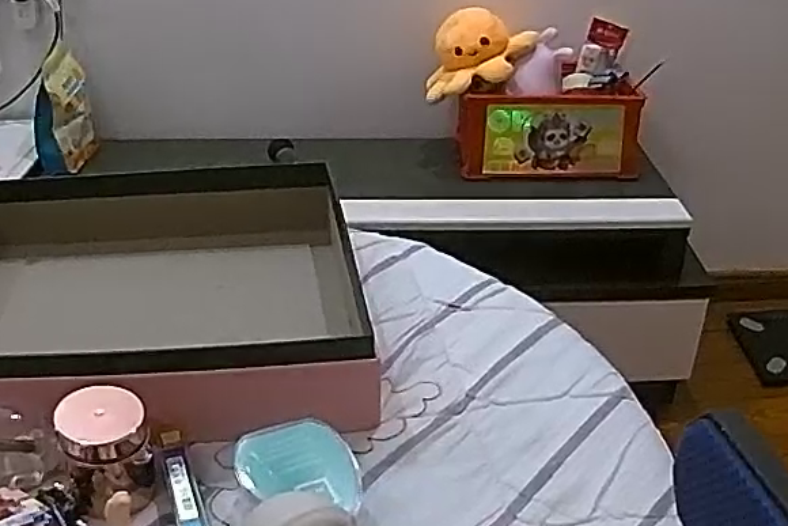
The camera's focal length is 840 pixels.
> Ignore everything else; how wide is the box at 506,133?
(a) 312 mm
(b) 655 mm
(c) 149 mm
(c) 149 mm
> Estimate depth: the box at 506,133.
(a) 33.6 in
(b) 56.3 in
(b) 56.3 in
